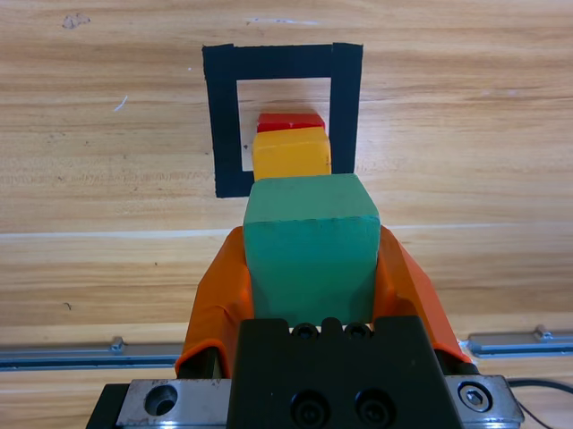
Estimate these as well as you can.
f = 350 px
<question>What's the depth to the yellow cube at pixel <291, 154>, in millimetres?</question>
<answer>About 174 millimetres.</answer>
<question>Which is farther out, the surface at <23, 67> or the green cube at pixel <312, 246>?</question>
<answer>The surface at <23, 67>.</answer>
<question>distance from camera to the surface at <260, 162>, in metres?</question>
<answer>About 0.176 metres.</answer>
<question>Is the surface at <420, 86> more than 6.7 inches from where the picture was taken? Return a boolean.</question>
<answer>True</answer>
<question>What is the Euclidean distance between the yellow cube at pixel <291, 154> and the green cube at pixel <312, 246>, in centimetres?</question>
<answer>About 7.8 centimetres.</answer>
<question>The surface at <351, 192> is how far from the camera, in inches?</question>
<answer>About 4.6 inches.</answer>
